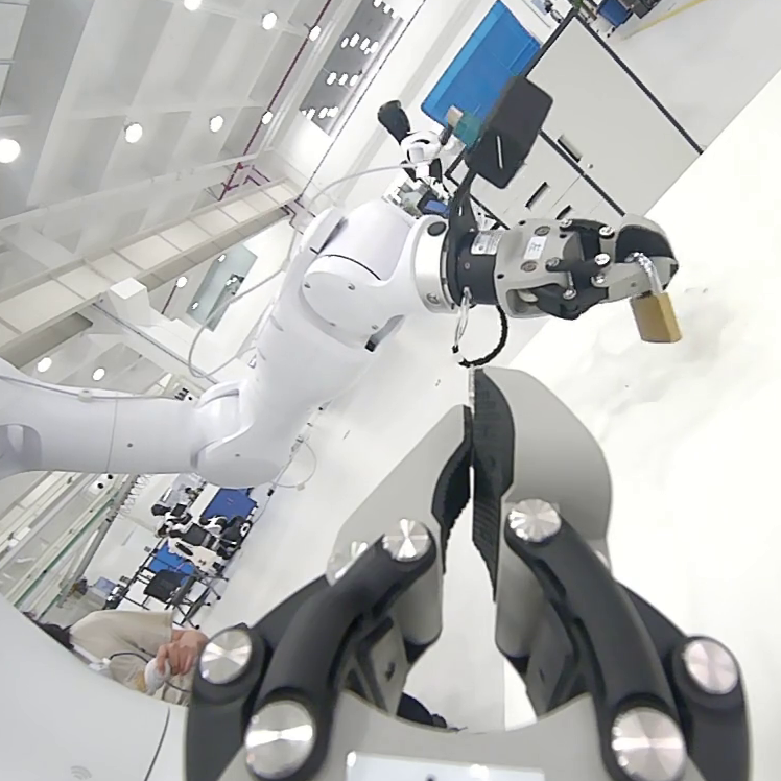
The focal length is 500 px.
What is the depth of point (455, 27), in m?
5.068
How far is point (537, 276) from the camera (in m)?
0.342
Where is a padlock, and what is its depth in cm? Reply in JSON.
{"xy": [655, 317], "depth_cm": 34.6}
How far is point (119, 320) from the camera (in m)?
4.555
